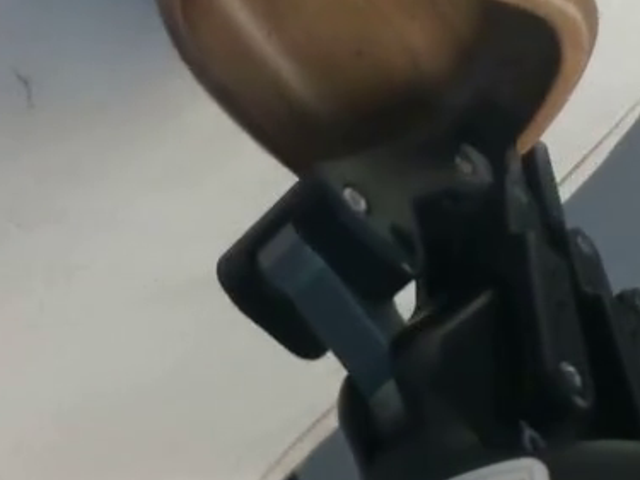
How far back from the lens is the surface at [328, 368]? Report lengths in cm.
roughly 50.1 centimetres
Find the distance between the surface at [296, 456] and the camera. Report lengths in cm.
roughly 56.4 centimetres
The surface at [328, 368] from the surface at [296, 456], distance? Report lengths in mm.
roughly 86 millimetres
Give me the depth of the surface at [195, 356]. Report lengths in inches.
roughly 17.0 inches
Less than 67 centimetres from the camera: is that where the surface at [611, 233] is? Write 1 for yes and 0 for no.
0
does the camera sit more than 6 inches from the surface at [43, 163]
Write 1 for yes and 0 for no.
1
